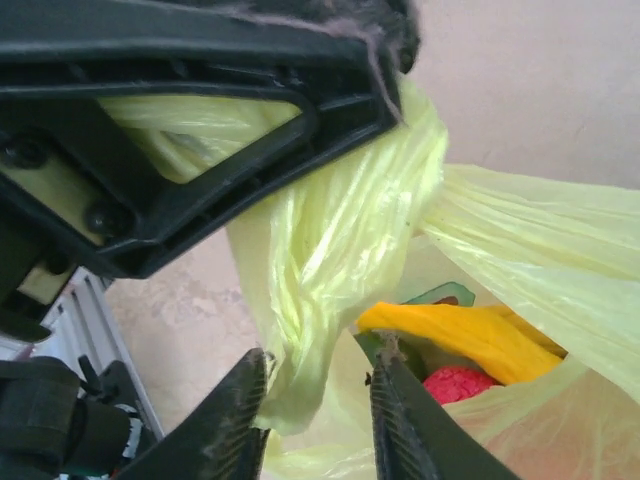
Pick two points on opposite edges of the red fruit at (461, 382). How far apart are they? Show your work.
Real size ≈ 2.0 cm
Endpoints: (456, 366), (467, 398)
Size in the image = √((467 - 456)² + (398 - 366)²) = 34 px
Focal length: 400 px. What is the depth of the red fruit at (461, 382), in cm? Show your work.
Depth = focal length · real size / size in the image = 400 · 2.0 / 34 = 23.5 cm
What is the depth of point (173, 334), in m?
0.460
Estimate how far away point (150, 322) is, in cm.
49.2
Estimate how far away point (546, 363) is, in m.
0.229
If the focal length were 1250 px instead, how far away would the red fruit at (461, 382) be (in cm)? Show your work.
Depth = focal length · real size / size in the image = 1250 · 2.0 / 34 = 73.5 cm
